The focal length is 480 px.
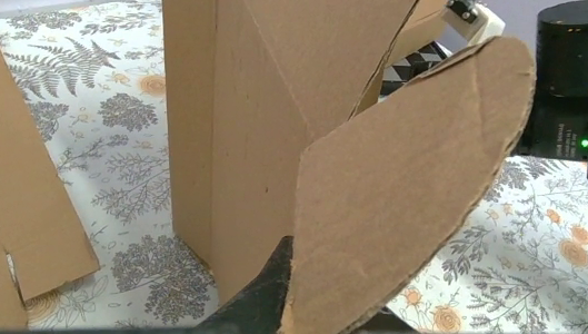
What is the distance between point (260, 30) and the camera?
196 millimetres

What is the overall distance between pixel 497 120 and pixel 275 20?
0.13m

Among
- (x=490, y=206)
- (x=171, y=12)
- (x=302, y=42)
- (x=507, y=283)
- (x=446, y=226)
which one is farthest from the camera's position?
(x=490, y=206)

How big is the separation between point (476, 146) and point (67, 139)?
0.48 meters

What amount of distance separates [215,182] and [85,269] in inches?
5.56

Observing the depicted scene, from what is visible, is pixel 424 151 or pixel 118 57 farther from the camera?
pixel 118 57

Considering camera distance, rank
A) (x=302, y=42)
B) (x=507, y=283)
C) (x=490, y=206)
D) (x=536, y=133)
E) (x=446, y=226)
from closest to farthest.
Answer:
(x=446, y=226) < (x=302, y=42) < (x=536, y=133) < (x=507, y=283) < (x=490, y=206)

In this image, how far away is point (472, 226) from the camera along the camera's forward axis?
0.53 m

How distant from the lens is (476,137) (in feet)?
0.24

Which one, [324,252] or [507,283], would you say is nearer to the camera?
[324,252]

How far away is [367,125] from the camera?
0.10m

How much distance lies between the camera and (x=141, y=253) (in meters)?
0.41

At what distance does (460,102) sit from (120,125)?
0.48 metres

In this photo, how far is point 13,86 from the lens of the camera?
50.6 cm

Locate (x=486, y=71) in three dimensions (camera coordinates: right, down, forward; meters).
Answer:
(0.033, -0.016, 0.080)

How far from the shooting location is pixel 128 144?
49.5cm

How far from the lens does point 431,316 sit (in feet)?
1.43

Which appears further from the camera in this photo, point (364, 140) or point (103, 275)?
point (103, 275)

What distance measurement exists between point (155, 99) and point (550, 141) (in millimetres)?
408

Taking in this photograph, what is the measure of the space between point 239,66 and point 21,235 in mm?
274

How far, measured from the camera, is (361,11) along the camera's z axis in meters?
0.16

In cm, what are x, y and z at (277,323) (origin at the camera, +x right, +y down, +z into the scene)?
(-0.3, 2.6, 7.9)

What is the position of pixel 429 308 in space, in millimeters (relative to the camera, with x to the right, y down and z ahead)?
(129, 134, 441)
